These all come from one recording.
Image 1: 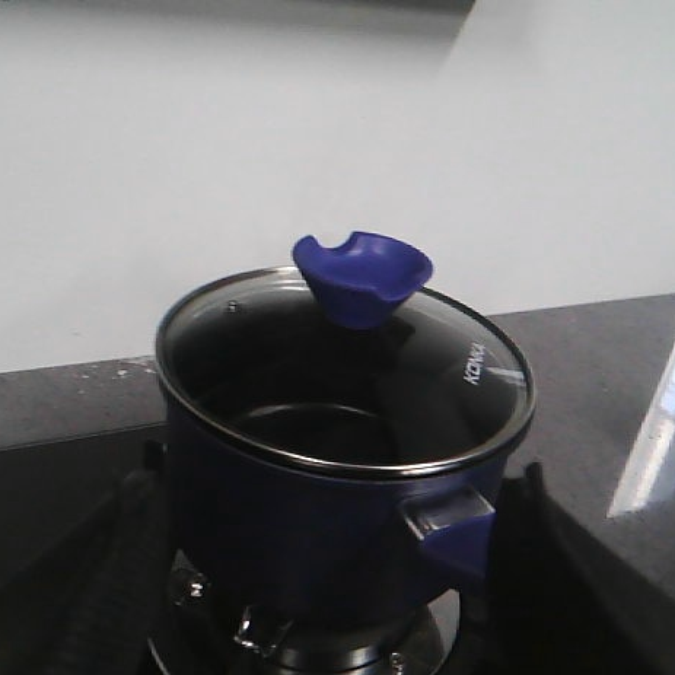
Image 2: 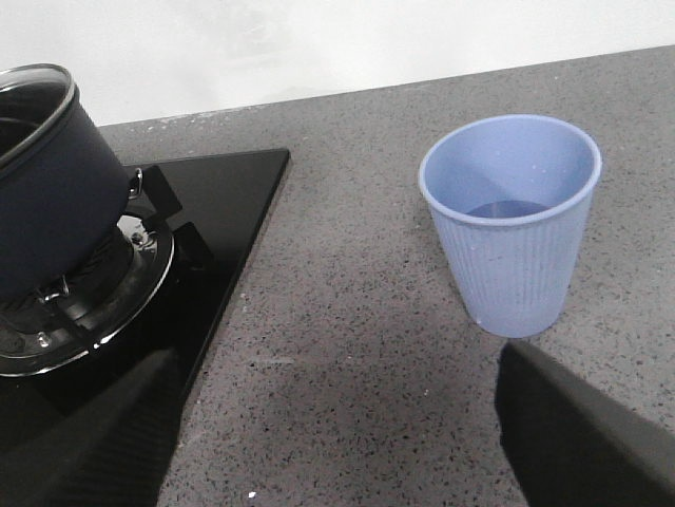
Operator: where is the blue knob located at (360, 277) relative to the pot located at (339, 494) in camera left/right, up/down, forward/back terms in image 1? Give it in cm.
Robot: 0.9 to the right, then 8.0 up, then 4.1 forward
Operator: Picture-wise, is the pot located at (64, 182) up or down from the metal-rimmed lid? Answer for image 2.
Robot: down
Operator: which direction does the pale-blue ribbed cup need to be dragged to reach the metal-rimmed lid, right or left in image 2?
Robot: left
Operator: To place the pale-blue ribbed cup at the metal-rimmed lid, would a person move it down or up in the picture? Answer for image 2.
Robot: up
